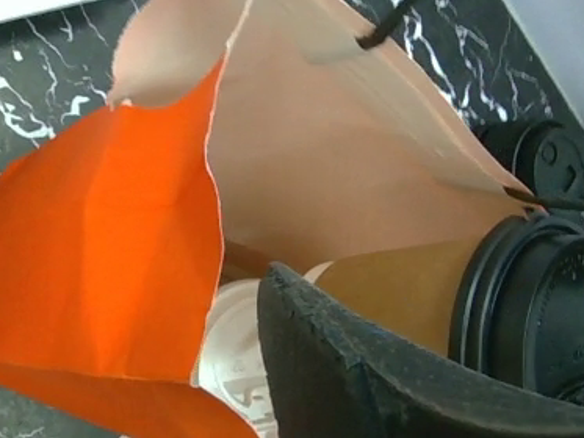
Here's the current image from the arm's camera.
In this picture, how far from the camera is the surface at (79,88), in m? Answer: It's about 0.411 meters away.
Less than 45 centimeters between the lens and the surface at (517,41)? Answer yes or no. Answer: No.
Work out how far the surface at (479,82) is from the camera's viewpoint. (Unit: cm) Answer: Estimated at 64.4 centimeters.
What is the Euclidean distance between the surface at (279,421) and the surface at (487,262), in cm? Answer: ~10.4 centimeters
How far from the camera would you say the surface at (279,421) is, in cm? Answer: 13.0 centimeters.
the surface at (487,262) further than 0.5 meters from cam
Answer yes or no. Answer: No.
